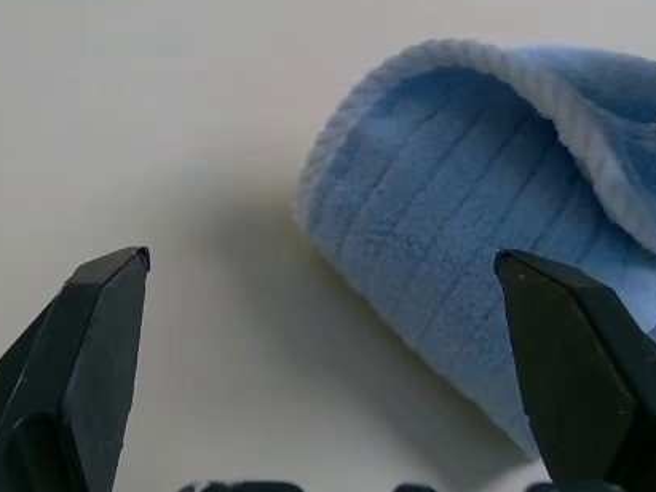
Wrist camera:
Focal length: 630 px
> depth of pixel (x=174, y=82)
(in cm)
~26.8 centimeters
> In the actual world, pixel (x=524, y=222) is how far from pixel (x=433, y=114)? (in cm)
~4.5 centimeters
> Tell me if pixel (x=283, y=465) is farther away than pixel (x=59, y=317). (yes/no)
Yes
